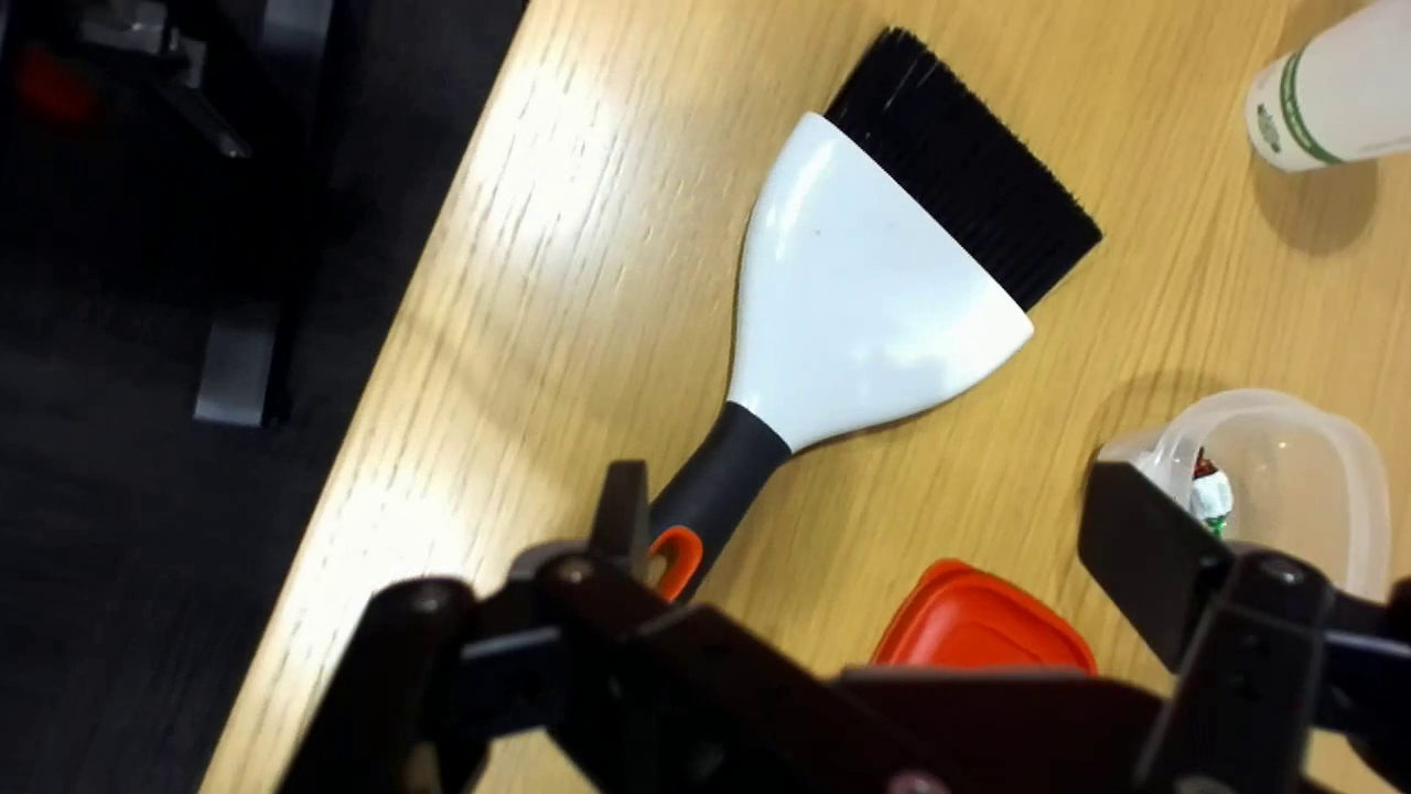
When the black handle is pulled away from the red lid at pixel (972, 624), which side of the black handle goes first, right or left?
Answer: left
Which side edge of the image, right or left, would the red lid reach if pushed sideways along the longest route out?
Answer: left
